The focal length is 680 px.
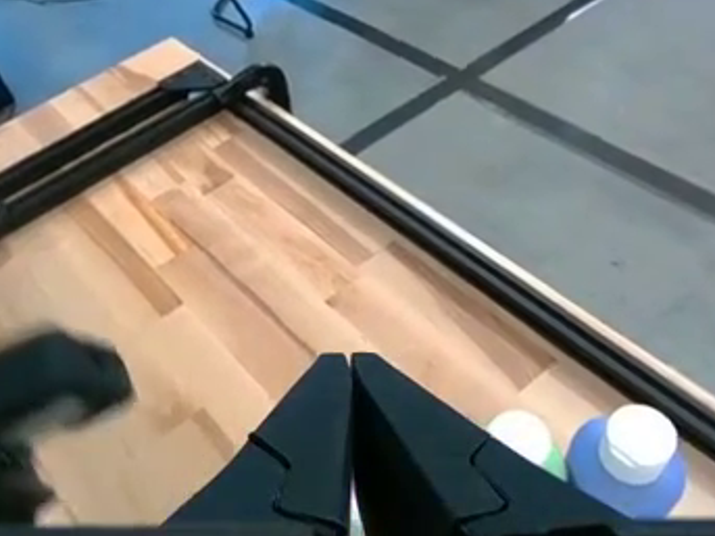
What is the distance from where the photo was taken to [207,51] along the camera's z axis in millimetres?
2481

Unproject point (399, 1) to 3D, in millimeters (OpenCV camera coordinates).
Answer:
(151, -1003, 2575)

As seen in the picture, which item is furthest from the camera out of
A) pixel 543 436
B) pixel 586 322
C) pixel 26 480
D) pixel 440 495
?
pixel 586 322

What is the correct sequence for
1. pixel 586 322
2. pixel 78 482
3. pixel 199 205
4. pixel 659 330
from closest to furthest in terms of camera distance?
pixel 78 482
pixel 586 322
pixel 199 205
pixel 659 330

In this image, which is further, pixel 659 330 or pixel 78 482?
pixel 659 330

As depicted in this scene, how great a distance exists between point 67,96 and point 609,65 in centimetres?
185.2

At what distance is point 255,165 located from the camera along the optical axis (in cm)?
68.8

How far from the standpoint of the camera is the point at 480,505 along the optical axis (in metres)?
0.063

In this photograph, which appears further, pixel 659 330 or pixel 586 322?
pixel 659 330

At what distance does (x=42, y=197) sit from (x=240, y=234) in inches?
8.44

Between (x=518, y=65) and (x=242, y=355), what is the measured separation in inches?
76.68

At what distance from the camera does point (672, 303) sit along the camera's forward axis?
1.588 metres

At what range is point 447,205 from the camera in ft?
6.072

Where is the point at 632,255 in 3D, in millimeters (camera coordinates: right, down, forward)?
(655, -30, 1688)

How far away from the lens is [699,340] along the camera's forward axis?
1.516 m

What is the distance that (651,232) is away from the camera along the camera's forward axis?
172.8cm

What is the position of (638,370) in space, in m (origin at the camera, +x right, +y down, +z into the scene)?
(0.194, 0.071, 0.488)

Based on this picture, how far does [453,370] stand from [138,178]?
0.385m

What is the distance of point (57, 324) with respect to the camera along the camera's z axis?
569 millimetres

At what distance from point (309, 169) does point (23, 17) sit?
8.862ft

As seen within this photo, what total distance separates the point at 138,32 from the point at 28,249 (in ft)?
7.338

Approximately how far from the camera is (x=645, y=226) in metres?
1.744

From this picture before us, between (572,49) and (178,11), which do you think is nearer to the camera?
(572,49)
